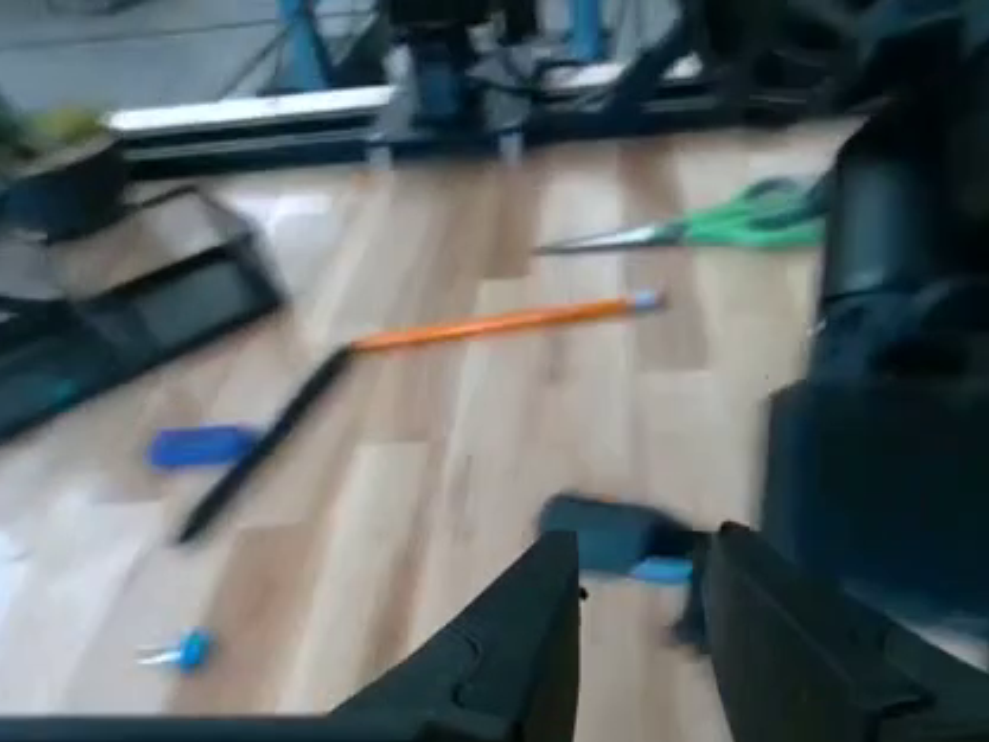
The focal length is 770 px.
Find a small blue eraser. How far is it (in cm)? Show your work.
Location: (195, 446)
Edges: (147, 451), (253, 442)
Size in the image = √((253 - 147)² + (451 - 442)²) = 106 px
True size ≈ 5.4 cm
Depth = focal length · true size / size in the image = 770 · 5.4 / 106 = 39.2 cm
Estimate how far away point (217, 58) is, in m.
3.59
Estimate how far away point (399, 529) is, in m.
0.33
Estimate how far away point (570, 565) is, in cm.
9.3
